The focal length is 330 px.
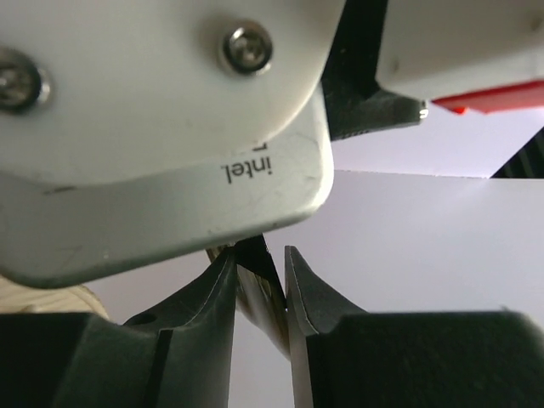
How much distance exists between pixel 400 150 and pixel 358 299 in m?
0.345

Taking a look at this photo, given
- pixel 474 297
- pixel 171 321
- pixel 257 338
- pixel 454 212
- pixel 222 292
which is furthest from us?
pixel 454 212

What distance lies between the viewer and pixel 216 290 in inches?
3.80

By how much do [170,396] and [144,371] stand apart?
0.047 ft

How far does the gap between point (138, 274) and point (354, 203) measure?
500mm

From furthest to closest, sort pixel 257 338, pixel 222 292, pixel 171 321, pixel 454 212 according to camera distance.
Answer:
1. pixel 454 212
2. pixel 257 338
3. pixel 222 292
4. pixel 171 321

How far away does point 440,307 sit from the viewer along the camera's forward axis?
2.241 ft

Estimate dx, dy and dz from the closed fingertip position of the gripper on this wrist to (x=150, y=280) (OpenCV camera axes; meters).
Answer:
(-0.244, 0.132, 0.524)

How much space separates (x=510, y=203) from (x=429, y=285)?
0.324m

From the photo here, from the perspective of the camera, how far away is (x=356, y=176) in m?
0.819

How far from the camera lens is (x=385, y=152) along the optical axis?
76.3 cm

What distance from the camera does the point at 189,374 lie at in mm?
67

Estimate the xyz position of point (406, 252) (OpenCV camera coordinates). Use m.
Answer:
(0.294, 0.102, 0.738)

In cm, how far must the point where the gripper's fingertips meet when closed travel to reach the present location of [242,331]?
54.3

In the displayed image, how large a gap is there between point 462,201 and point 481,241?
106 millimetres

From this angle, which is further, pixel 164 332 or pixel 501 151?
pixel 501 151

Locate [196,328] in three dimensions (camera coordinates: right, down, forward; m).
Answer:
(-0.017, 0.027, 0.072)

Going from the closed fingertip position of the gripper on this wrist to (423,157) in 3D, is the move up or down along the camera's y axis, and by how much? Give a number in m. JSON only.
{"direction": "up", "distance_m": 0.132}

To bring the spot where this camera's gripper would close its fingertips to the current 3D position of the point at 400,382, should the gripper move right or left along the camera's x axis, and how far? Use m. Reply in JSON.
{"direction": "right", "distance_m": 0.017}

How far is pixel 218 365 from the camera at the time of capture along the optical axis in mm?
97

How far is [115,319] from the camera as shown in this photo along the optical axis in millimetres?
630

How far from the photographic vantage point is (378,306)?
0.678 metres

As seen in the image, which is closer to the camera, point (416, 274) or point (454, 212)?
point (416, 274)

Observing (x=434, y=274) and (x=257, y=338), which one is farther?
(x=434, y=274)

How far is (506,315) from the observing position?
0.034 m

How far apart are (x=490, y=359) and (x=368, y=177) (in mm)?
821

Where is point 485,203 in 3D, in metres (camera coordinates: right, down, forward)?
(0.518, -0.006, 0.809)
